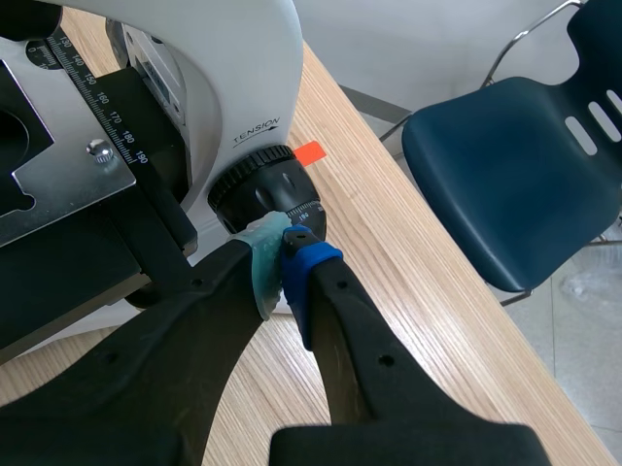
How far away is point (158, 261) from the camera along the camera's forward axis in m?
0.135

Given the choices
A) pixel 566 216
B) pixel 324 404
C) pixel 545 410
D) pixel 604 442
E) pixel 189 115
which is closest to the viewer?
pixel 189 115

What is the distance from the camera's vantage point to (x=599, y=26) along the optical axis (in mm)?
749

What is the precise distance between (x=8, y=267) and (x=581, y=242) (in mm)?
987

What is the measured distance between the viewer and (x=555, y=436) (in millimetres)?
349

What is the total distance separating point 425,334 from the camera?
1.139 ft

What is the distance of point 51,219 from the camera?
0.127 m

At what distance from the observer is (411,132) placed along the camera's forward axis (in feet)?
2.623

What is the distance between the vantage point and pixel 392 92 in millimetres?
1205

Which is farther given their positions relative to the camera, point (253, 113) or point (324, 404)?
point (324, 404)

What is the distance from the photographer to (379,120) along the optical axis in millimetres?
1311

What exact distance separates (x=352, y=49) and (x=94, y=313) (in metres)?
1.061

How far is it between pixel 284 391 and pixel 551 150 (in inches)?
34.67

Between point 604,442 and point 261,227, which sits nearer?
point 261,227

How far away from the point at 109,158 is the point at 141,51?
56 mm

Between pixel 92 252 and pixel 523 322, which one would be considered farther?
pixel 523 322

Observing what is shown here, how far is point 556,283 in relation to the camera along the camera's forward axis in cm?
131.7

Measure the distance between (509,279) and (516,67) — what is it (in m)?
0.557

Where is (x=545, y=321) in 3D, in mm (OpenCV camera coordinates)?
(768, 305, 1263)

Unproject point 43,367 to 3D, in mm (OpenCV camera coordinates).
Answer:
(-191, 95, 261)

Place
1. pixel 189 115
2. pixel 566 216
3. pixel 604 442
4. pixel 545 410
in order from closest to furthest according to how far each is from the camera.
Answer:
pixel 189 115 < pixel 545 410 < pixel 566 216 < pixel 604 442

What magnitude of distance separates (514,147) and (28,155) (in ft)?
3.043

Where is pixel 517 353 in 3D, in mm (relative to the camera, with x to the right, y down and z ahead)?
(195, 119, 366)
